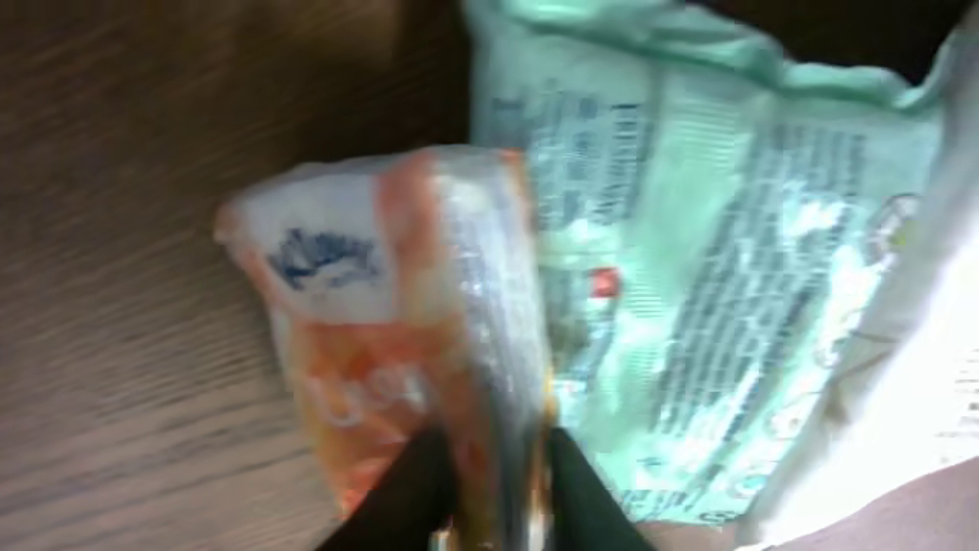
TCP vertical move in camera frame for the green packet = up
remaining stroke from the jaw tips to the green packet = 13mm
sideways offset of the green packet from fingertips = right by 42mm
